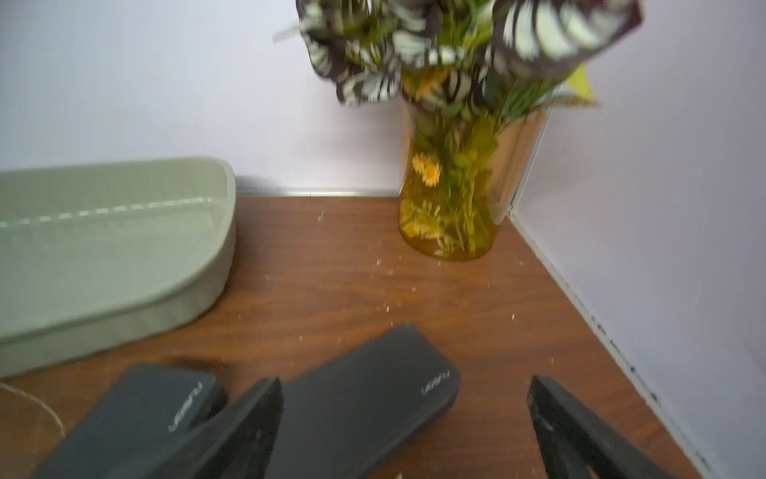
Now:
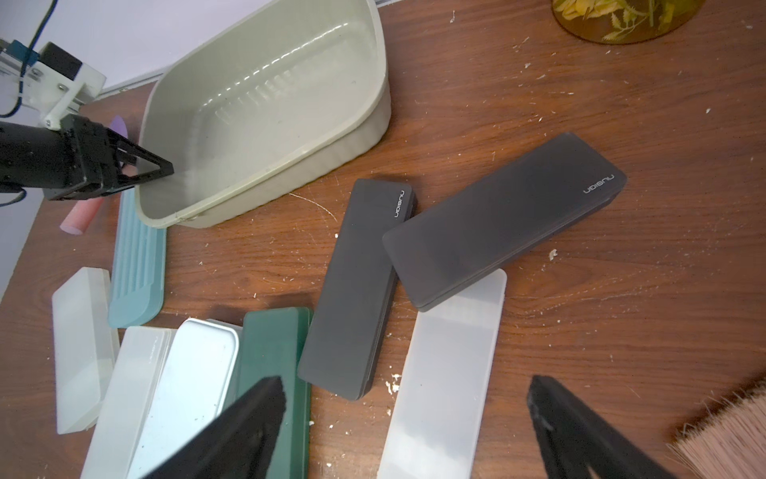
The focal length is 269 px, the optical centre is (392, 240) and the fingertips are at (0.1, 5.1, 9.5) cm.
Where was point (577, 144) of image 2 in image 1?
[417, 337]
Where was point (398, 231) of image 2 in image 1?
[167, 449]
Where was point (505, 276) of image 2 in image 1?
out of view
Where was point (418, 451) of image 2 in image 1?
out of view
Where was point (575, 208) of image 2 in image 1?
[415, 411]
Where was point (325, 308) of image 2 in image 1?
out of view
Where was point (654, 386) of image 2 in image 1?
out of view
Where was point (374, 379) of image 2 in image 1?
out of view
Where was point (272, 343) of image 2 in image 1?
out of view
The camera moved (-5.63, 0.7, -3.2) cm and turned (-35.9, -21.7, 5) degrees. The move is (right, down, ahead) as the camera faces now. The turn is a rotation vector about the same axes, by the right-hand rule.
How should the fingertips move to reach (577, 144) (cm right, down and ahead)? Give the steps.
In image 1: (417, 337)
Lens distortion: small
Corrected for the turn = (417, 337) rotated by (35.9, 21.7, -5) degrees = (532, 154)
Parallax in x = 532 - 577 = -45 px
Pixels from centre = 532 - 392 = 140 px
Depth = (focal length * move right - pixels from centre * move ahead) / parallax = (269 * (-5.63) - 140 * (-3.2)) / (-45) = (-1514.47 - (-448)) / (-45) = -1066.47 / (-45) = 23.7 cm
Right of the camera ~ 16.4 cm
Down from the camera ~ -7.9 cm
Offset = (right, down, depth) - fingertips = (16.4, -7.9, 23.7) - (0.1, 5.1, 9.5) = (16.3, -13.0, 14.2) cm
Between the fingers? no
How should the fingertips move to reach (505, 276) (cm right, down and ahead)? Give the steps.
In image 1: out of view, so can't triangulate
Estimated depth ~ 22.5 cm
Right of the camera ~ 9.5 cm
Down from the camera ~ 2.8 cm
Offset = (right, down, depth) - fingertips = (9.5, 2.8, 22.5) - (0.1, 5.1, 9.5) = (9.4, -2.3, 13.0) cm
Between the fingers? no
